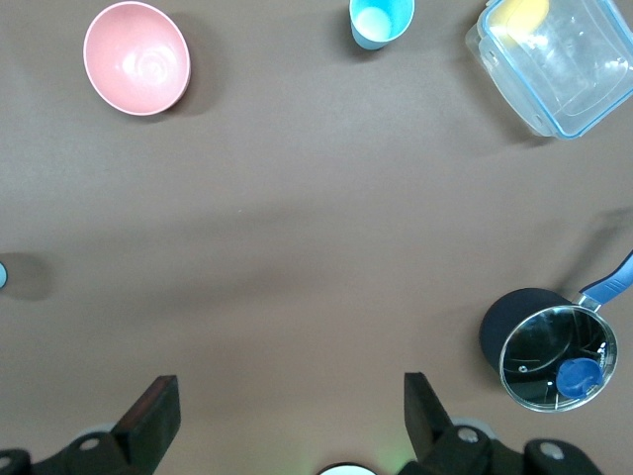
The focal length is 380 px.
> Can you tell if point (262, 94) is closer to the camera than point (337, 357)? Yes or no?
yes
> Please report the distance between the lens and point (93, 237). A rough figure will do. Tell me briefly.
595 mm, roughly.
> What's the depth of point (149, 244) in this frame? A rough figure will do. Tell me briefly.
597 mm or so.
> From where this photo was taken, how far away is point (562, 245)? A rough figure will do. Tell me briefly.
About 594 mm from the camera.
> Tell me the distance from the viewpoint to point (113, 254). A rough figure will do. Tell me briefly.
601 mm.
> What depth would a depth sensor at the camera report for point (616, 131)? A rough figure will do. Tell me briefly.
About 554 mm.
